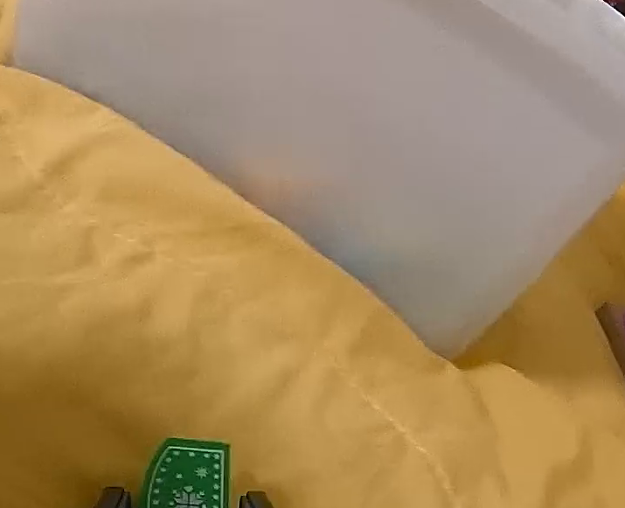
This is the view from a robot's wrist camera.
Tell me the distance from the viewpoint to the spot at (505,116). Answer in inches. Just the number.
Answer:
7.4
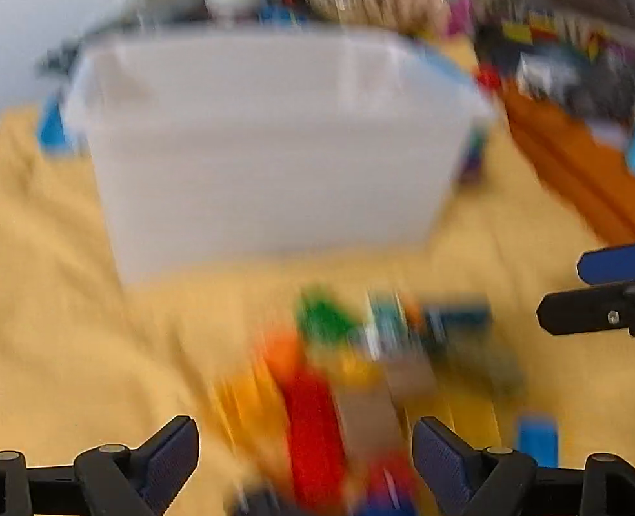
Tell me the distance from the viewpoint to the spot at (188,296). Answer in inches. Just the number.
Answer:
11.7
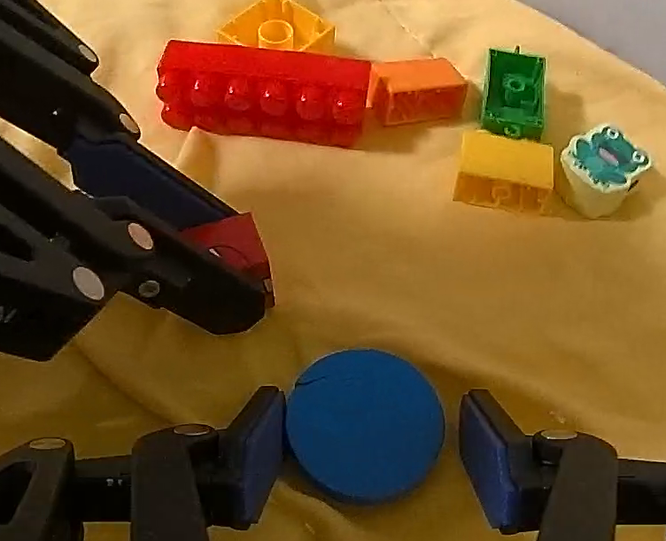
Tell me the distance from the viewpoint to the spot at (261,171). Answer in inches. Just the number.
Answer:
8.5
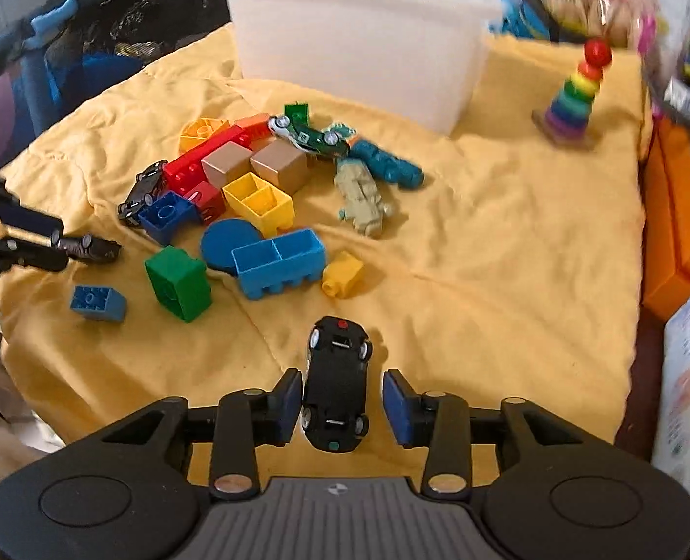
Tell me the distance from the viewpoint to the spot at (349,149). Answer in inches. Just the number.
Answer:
9.7
